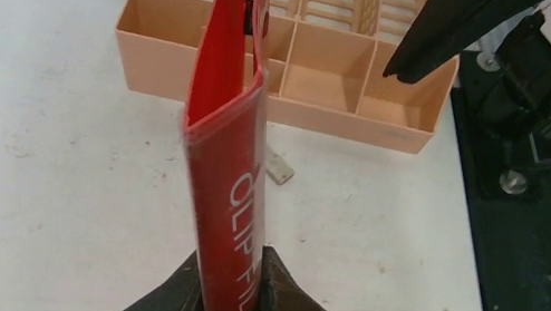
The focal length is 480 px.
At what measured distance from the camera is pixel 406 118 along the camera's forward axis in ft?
1.823

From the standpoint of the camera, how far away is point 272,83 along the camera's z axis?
0.507 metres

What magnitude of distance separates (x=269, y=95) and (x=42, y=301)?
0.944 feet

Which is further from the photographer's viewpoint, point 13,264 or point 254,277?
point 13,264

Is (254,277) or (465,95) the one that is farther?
(465,95)

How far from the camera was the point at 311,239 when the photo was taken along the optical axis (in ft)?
1.539

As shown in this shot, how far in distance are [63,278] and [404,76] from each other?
36.4 centimetres

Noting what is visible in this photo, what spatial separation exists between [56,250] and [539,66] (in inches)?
18.47

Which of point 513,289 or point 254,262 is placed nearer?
point 254,262

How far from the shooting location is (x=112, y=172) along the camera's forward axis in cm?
47.3

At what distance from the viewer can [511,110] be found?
516 millimetres

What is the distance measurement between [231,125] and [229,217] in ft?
0.061

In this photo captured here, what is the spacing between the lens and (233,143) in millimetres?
76

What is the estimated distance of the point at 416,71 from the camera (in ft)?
0.553

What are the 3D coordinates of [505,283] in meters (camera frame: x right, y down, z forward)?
(0.227, 0.127, 0.473)

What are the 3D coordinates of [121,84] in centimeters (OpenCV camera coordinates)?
(-16.8, -7.7, 52.5)

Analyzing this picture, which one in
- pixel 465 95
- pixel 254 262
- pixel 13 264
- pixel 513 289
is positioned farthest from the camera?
pixel 465 95

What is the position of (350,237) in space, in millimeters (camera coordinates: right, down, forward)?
(74, 82, 476)

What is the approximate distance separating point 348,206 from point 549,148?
24.8cm

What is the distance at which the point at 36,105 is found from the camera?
0.497 m

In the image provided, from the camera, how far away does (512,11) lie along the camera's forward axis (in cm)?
14.5

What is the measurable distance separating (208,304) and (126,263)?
1.189 feet

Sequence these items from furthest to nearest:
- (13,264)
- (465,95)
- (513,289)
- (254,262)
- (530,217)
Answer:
1. (465,95)
2. (530,217)
3. (513,289)
4. (13,264)
5. (254,262)
